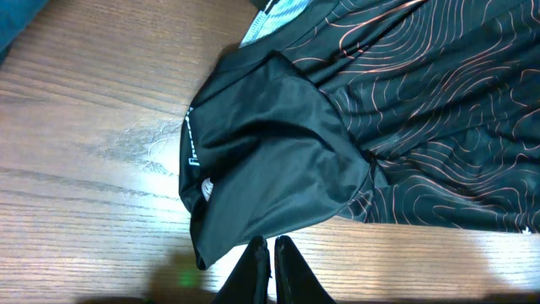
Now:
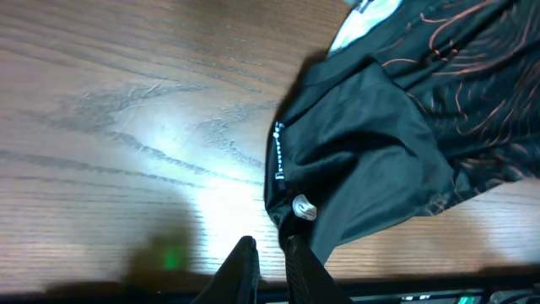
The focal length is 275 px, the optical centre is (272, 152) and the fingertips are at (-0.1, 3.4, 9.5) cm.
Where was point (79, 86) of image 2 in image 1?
[122, 123]
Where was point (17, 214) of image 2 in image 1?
[61, 230]
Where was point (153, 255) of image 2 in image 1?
[171, 272]
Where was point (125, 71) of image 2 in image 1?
[159, 111]
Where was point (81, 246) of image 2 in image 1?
[111, 261]
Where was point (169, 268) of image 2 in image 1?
[185, 286]
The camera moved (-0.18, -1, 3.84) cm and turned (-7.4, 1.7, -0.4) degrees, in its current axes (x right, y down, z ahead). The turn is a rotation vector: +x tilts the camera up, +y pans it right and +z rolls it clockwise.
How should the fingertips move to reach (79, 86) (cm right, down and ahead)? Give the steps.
Same point in image 1: (122, 123)
Lens distortion: small
Without the rotation = (122, 123) rotated by (7.4, -1.7, 0.4) degrees = (108, 84)
Parallax in x = 108 - 79 = 29 px
Pixels from centre = 108 - 272 = -164 px
Depth = (focal length * move right - pixels from centre * move ahead) / parallax = (275 * (-0.18) - (-164) * 3.84) / 29 = (-49.5 - (-629.76)) / 29 = 580.26 / 29 = 20.0 cm
Right of the camera ~ -14.2 cm
Down from the camera ~ -4.9 cm
Offset = (right, down, depth) - fingertips = (-14.2, -4.9, 20.0) - (-0.1, 3.4, 9.5) = (-14.1, -8.3, 10.5) cm
Would closing now pinch that exact spot? no
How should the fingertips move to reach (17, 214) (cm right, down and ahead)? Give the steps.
Same point in image 1: (61, 230)
Lens distortion: small
Without the rotation = (61, 230) rotated by (7.4, -1.7, 0.4) degrees = (53, 193)
Parallax in x = 53 - 17 = 36 px
Pixels from centre = 53 - 272 = -219 px
Depth = (focal length * move right - pixels from centre * move ahead) / parallax = (275 * (-0.18) - (-219) * 3.84) / 36 = (-49.5 - (-840.96)) / 36 = 791.46 / 36 = 22.0 cm
Right of the camera ~ -20.7 cm
Down from the camera ~ 5.0 cm
Offset = (right, down, depth) - fingertips = (-20.7, 5.0, 22.0) - (-0.1, 3.4, 9.5) = (-20.6, 1.6, 12.5) cm
Would closing now pinch that exact spot? no
